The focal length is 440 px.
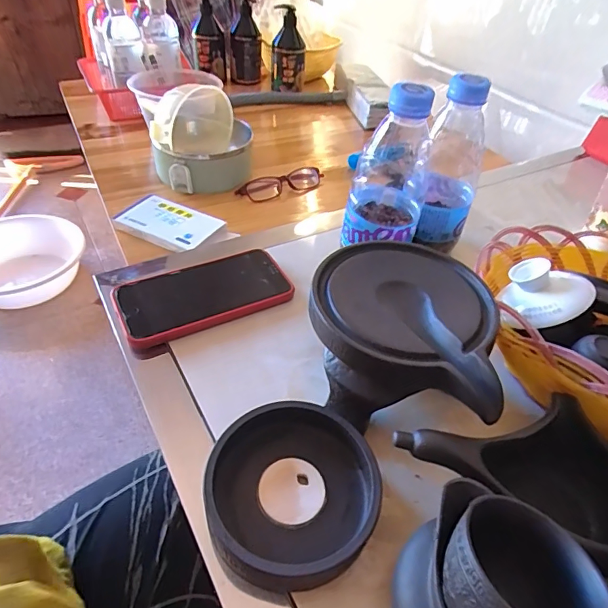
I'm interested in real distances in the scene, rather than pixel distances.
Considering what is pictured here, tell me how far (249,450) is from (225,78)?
3.103 ft

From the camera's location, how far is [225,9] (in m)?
1.343

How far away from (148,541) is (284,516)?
5.64 inches

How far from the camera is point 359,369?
0.260 m

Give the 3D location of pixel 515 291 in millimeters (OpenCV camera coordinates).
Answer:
(156, -9, 325)

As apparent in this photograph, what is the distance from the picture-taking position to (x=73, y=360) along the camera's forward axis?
109.3 cm

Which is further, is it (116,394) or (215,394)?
(116,394)

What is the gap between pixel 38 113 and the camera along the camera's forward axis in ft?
7.207

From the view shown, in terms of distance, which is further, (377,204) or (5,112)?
(5,112)

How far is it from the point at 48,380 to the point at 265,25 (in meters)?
0.974

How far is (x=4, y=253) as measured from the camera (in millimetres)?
1381

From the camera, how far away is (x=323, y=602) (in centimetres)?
22.2

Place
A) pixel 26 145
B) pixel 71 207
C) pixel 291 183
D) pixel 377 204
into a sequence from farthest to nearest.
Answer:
pixel 26 145 > pixel 71 207 > pixel 291 183 > pixel 377 204

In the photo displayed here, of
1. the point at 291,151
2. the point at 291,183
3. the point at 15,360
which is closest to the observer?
the point at 291,183

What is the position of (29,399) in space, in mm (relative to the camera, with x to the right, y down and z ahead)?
(-622, 216, 1015)

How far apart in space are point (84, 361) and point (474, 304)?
1036 mm

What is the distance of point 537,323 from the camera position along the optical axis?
0.975ft

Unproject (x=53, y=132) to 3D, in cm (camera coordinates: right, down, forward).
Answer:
(-116.7, -79.9, 206.0)

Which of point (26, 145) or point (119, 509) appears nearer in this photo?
point (119, 509)

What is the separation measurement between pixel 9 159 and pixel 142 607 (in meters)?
2.063

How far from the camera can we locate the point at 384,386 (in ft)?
0.861

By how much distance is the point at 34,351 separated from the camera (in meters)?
1.155

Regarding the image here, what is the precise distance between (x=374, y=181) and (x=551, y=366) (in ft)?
0.699
